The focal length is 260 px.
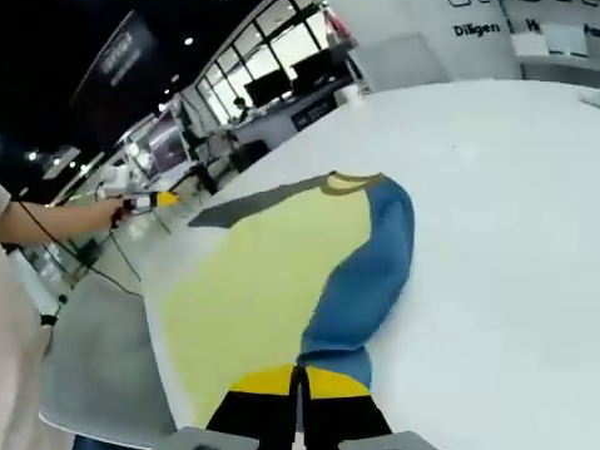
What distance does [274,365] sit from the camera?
0.242 metres

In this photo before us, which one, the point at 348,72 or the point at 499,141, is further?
the point at 348,72

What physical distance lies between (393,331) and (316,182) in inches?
14.99

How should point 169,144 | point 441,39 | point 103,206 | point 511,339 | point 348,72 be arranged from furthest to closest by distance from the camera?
point 348,72 → point 441,39 → point 169,144 → point 103,206 → point 511,339

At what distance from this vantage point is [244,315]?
328 millimetres

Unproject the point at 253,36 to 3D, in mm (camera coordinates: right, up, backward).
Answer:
(-823, 3500, -3958)

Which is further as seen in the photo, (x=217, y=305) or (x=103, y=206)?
(x=103, y=206)

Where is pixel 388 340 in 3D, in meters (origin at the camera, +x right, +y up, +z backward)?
(0.080, -0.101, -0.210)

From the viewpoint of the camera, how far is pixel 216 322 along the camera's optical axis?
0.343m

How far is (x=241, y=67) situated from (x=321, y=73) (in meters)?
3.008

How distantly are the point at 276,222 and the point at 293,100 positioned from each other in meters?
2.279

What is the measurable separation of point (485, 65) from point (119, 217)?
269.5cm

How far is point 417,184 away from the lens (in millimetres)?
377

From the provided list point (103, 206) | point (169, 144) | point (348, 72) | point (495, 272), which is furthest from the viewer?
point (348, 72)

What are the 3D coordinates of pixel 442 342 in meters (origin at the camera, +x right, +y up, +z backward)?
(0.120, -0.095, -0.182)

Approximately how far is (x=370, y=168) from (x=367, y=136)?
0.658 feet

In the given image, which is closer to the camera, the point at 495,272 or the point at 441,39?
the point at 495,272

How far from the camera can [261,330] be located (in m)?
0.291

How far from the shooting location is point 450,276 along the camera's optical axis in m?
0.229

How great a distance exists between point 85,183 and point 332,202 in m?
6.108

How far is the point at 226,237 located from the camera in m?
0.548

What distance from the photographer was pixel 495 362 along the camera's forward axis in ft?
0.465

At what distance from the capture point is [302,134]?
995 millimetres
